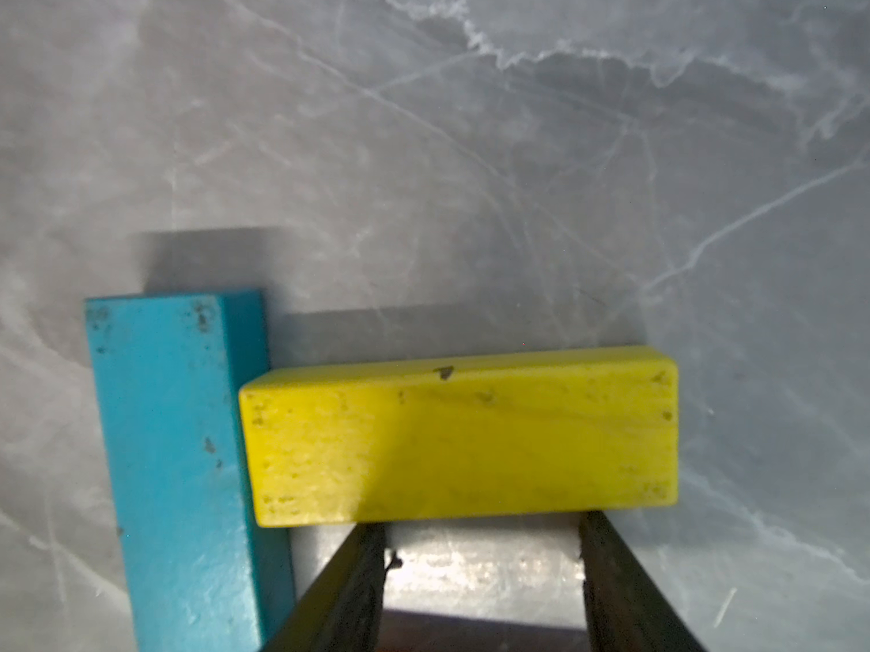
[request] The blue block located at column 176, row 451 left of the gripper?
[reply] yep
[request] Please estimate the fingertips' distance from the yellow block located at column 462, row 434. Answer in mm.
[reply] 31 millimeters
